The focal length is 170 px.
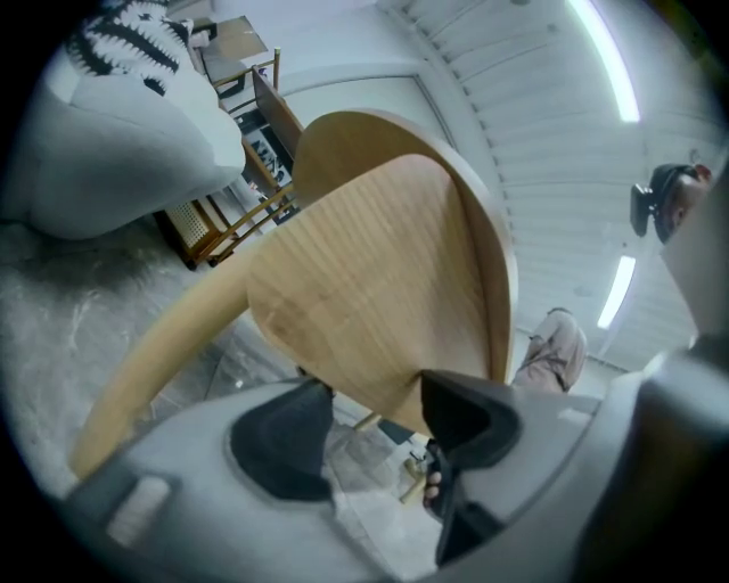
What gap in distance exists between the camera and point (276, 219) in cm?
108.7

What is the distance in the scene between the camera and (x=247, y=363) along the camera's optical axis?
18.02 inches

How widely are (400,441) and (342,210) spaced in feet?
4.406

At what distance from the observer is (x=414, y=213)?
0.079 metres

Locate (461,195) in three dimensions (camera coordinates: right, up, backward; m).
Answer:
(0.054, 0.055, -0.088)

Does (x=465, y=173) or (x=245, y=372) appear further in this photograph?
(x=245, y=372)

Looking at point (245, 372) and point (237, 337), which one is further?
point (237, 337)

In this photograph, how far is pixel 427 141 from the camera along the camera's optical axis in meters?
0.082

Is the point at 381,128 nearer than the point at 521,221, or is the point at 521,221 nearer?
the point at 381,128

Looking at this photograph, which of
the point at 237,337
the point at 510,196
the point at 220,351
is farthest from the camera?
the point at 510,196

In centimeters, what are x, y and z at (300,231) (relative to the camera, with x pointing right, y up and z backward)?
(-2.8, 2.2, -6.3)

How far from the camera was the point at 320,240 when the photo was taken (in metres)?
0.066

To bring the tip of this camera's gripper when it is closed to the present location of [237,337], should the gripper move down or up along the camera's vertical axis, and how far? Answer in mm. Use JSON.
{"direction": "down", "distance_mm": 123}

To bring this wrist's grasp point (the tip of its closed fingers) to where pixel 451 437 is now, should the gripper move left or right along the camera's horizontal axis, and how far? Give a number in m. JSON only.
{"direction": "right", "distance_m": 0.028}

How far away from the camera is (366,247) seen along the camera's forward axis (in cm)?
7.3

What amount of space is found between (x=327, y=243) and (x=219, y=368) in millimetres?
507

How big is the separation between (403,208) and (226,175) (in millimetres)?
470

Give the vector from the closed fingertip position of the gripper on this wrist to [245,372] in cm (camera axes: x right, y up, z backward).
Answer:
(-38.4, -20.0, -30.4)

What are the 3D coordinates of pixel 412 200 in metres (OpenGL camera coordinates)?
(0.020, 0.043, -0.078)

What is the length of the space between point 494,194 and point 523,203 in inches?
16.01

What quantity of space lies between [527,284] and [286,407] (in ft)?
11.440

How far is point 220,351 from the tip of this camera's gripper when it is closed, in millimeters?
529

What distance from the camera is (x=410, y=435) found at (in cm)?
90.6

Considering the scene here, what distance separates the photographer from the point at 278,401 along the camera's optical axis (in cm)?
6.1

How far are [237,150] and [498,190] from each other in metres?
2.614

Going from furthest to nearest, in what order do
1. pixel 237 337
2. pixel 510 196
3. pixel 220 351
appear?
pixel 510 196
pixel 237 337
pixel 220 351

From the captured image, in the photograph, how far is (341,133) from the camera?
0.376 feet
